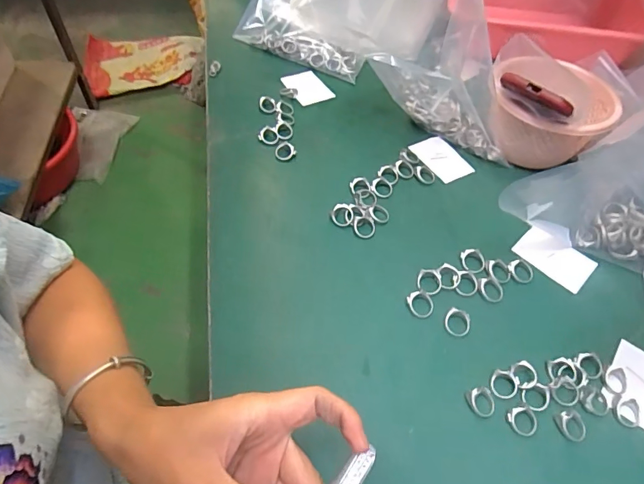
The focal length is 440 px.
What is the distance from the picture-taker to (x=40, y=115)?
134.1 cm

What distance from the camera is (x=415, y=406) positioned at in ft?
1.20

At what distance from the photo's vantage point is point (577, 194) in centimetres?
48.5

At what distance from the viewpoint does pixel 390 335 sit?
1.310 ft

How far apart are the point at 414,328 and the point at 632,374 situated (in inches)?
7.84

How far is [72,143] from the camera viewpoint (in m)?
1.45

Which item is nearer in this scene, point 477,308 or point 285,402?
point 285,402

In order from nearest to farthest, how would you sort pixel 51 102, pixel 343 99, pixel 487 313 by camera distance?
pixel 487 313 < pixel 343 99 < pixel 51 102

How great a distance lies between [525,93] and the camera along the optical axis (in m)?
0.48

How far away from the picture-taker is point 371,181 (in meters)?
0.52

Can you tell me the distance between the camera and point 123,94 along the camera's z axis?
70.56 inches

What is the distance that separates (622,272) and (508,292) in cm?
13.8

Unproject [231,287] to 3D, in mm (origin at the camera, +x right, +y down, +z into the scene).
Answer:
(-88, 44, 423)

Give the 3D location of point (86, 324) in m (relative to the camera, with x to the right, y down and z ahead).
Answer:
(-0.175, 0.061, 0.322)

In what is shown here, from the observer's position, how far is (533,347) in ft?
1.32

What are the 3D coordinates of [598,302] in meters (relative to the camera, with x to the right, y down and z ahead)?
(0.280, 0.062, 0.447)

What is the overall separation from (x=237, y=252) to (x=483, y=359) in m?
0.26

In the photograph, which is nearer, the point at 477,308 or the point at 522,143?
the point at 477,308

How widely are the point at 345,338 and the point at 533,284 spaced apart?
0.21 metres

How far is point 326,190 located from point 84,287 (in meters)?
0.27

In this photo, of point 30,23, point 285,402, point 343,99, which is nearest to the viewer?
point 285,402

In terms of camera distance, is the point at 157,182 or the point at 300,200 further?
the point at 157,182

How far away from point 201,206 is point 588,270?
1.18 m
